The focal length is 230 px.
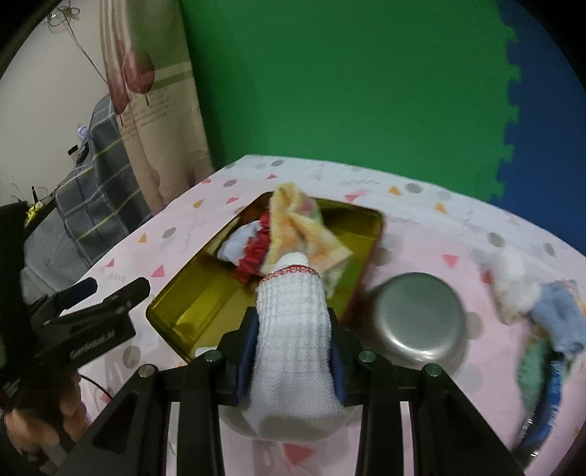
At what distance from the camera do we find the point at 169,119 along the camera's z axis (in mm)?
444

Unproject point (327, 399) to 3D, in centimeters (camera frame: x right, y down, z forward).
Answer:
(1.5, 5.6, 7.2)

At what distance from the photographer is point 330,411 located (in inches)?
2.75

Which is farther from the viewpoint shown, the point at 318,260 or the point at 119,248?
the point at 119,248

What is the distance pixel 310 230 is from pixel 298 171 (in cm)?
27.9

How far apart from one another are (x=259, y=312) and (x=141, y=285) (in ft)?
0.405

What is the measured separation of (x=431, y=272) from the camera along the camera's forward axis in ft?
0.736

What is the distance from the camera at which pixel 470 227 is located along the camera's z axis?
25.6cm

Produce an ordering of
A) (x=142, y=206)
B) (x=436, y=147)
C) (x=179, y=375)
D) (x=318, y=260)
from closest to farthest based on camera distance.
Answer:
(x=179, y=375)
(x=318, y=260)
(x=436, y=147)
(x=142, y=206)

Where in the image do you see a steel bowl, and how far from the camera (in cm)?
[417,318], 15.4 cm

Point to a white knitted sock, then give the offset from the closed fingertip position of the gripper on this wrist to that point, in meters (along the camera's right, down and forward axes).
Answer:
(293,329), offset (0.001, -0.004, -0.039)

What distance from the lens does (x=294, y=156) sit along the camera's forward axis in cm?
52.2

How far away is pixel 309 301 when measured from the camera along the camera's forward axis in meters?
0.100

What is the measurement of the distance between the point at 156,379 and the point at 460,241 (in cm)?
34.3

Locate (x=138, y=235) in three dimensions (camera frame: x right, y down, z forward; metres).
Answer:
(-0.323, -0.036, 0.405)

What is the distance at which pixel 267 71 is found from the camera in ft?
1.317

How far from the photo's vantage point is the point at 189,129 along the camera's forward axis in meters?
0.527

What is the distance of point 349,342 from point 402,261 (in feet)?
0.647

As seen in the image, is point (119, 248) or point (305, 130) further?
point (305, 130)
